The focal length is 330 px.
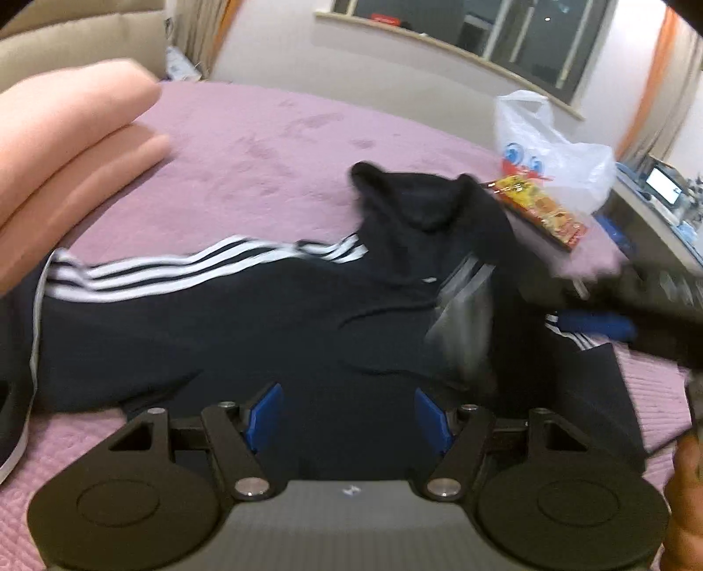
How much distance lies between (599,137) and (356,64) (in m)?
1.56

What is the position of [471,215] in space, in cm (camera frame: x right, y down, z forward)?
(17.2, -13.2, 42.8)

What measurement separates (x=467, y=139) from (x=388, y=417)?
1.85 m

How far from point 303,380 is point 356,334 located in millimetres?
70

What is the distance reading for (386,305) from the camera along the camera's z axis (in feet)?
1.06

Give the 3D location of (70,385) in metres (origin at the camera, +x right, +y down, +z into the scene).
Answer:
(-0.218, 0.060, 0.184)

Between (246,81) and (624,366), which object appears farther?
(246,81)

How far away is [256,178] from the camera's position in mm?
488

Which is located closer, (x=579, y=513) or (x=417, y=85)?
(x=579, y=513)

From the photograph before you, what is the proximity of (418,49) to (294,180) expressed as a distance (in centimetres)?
148.2

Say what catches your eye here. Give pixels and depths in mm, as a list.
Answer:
- jacket (227, 316): 268 mm
- purple bedspread (262, 146): 589 mm

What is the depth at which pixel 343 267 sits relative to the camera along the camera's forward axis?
0.34 m

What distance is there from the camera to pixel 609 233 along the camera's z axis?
1.48 metres

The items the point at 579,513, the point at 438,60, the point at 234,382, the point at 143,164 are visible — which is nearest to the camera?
the point at 579,513

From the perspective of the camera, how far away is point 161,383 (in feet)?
0.69

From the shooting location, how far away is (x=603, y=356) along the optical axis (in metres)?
0.32

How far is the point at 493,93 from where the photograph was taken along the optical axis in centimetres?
140.9

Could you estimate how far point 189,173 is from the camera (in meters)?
0.46
